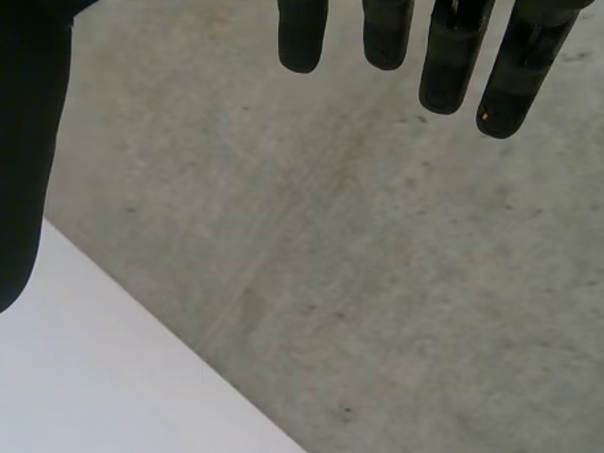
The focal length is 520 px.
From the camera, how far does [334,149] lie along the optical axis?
0.684 m

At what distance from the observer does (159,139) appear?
30.21 inches

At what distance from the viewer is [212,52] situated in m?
0.752

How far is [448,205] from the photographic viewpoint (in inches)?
24.94

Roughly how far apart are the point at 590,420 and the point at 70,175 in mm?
780

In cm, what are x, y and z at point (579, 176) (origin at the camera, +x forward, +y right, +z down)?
(59.3, 30.9, -5.5)

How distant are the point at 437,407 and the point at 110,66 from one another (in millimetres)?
677

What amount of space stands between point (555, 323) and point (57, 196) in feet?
2.394

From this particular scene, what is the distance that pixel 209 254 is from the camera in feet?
2.383

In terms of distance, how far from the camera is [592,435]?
1.852 ft

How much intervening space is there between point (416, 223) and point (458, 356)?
0.546 feet

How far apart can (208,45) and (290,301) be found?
0.384 metres

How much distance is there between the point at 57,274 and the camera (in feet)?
2.276

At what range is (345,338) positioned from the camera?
0.658 meters

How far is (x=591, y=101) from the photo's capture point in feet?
1.957

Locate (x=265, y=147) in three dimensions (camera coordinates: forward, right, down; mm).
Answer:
(715, -50, -106)

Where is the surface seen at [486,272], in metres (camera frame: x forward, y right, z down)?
(0.613, 0.215, 0.054)

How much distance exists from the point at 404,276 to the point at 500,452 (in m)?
0.228
